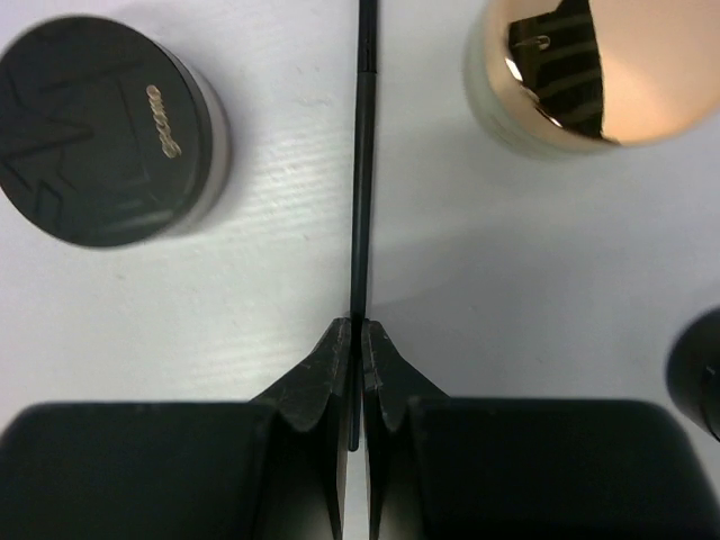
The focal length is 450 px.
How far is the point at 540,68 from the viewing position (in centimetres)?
9.1

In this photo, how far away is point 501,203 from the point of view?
14.1 cm

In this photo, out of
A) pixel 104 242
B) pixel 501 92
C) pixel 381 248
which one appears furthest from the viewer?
pixel 381 248

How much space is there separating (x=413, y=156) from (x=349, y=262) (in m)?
0.040

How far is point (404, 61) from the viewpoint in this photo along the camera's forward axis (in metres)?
0.134

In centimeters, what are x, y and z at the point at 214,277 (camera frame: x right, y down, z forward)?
(-4.8, 0.3, 15.0)

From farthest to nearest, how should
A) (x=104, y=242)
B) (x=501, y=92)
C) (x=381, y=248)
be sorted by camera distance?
1. (x=381, y=248)
2. (x=104, y=242)
3. (x=501, y=92)

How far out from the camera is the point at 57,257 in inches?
6.00

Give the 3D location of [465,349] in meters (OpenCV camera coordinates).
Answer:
(0.037, 0.027, 0.150)

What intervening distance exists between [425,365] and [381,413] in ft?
0.268

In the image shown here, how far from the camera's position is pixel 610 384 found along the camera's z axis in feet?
0.490

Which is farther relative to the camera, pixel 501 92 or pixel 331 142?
pixel 331 142

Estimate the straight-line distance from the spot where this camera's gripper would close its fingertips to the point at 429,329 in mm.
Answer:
25

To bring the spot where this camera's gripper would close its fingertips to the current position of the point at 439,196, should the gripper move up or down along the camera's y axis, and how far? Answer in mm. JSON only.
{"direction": "up", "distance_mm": 44}

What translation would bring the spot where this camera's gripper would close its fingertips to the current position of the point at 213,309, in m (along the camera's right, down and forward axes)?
(-0.049, -0.006, 0.003)

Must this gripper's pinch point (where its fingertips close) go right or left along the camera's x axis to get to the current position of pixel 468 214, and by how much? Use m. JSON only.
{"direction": "right", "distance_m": 0.036}

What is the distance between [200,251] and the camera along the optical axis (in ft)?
0.489

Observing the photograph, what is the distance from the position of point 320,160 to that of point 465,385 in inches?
3.54

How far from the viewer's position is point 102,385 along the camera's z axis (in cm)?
16.0

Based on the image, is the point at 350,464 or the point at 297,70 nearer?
the point at 297,70

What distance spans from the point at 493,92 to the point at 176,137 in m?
0.082

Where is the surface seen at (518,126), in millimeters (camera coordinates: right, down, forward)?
(41, -36, 111)

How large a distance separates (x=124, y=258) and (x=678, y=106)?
16.1 cm

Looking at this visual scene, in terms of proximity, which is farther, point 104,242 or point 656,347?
point 656,347

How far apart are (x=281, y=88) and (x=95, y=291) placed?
0.095m

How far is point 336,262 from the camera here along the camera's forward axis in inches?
5.79

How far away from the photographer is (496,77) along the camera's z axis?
0.102m
